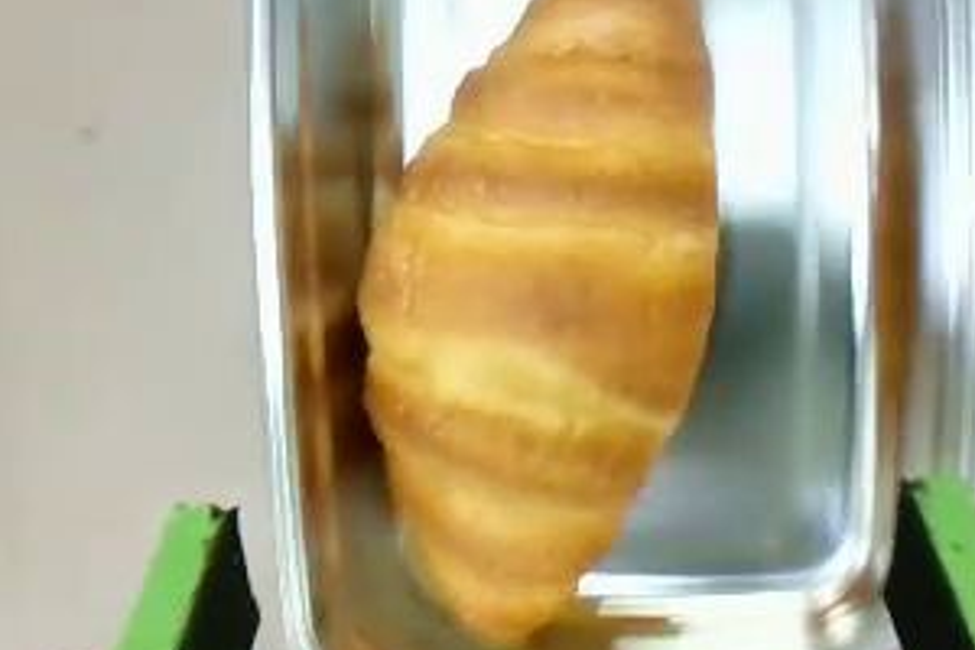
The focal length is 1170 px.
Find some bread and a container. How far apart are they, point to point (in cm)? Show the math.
Bread: at (547, 284), depth ≈ 20.6 cm
Container: at (307, 242), depth ≈ 21.5 cm
Difference across the image ≈ 4.5 cm
Depth difference = 21.5 − 20.6 = 0.9 cm
Total distance = √(difference across the image² + depth difference²) = √(4.5² + 0.9²) = 4.6 cm
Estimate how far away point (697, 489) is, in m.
0.254
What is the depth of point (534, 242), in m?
0.206
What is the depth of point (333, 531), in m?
0.222
